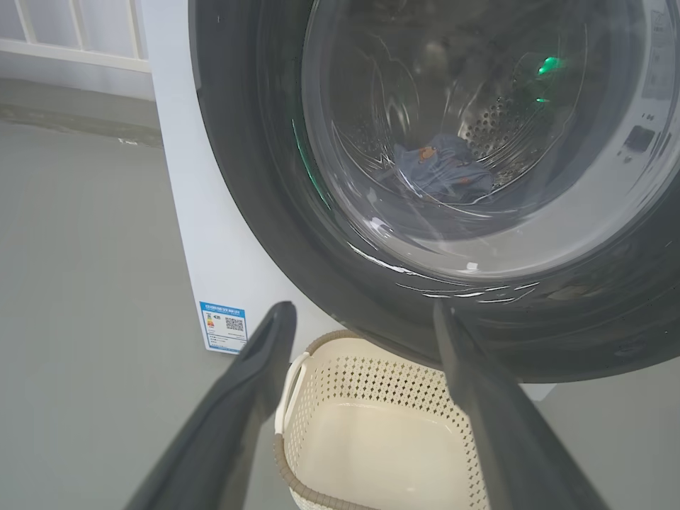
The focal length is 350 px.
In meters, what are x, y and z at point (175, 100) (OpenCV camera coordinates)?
(-0.163, -0.154, 0.355)

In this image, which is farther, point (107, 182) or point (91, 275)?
point (107, 182)

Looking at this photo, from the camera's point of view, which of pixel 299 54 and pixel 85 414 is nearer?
pixel 299 54

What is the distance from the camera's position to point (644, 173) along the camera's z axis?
32.4 centimetres

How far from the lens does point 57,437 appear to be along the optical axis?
0.480m

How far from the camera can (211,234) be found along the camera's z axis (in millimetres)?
442

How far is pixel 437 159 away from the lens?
432mm

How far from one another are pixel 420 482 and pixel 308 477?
15.6 centimetres

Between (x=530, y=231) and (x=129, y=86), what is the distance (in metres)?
1.328

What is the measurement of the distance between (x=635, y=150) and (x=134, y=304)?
0.790 metres

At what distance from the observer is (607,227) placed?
1.171ft

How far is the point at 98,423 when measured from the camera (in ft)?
1.642

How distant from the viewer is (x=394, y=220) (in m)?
0.410

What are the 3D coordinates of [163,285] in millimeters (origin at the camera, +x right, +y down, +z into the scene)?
(-341, 60, 713)

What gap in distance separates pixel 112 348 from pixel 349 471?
1.388ft

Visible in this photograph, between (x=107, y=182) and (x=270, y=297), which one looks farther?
(x=107, y=182)

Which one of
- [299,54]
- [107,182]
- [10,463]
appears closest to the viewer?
[299,54]

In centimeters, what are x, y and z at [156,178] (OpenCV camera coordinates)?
(-50.8, -21.4, 101.4)

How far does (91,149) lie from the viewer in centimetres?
108.2

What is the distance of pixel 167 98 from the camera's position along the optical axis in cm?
35.5

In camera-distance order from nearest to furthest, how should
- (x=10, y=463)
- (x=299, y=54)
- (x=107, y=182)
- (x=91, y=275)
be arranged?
(x=299, y=54)
(x=10, y=463)
(x=91, y=275)
(x=107, y=182)

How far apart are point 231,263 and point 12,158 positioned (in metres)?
0.983

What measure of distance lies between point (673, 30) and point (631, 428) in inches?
23.71
